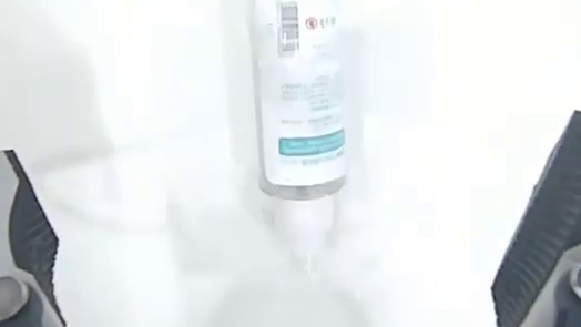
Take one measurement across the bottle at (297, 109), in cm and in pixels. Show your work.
Physical size ≈ 3.6 cm
Endpoints: (256, 112), (343, 106)
Size in the image = √((343 - 256)² + (112 - 106)²) = 87 px
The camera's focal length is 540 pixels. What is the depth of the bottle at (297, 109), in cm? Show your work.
Distance from the camera = focal length × physical size / size in the image = 540 × 3.6 / 87 = 22.3 cm
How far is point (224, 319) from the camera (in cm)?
28.5
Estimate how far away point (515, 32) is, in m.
0.24
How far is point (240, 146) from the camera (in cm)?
26.0
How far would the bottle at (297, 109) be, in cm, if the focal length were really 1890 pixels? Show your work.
Distance from the camera = focal length × physical size / size in the image = 1890 × 3.6 / 87 = 78.2 cm
